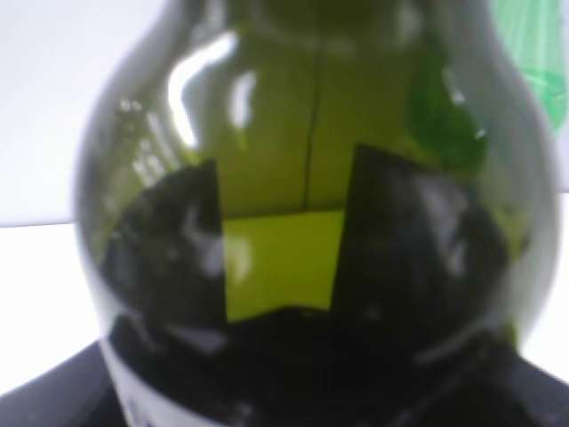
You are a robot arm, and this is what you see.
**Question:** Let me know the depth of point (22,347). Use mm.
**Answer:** about 249mm

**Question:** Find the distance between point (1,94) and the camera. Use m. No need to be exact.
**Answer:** about 0.30m

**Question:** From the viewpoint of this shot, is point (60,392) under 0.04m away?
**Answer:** no

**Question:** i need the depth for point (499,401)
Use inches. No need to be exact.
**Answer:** about 3in

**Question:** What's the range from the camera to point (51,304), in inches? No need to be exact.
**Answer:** about 11in

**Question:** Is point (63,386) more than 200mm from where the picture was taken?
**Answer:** no

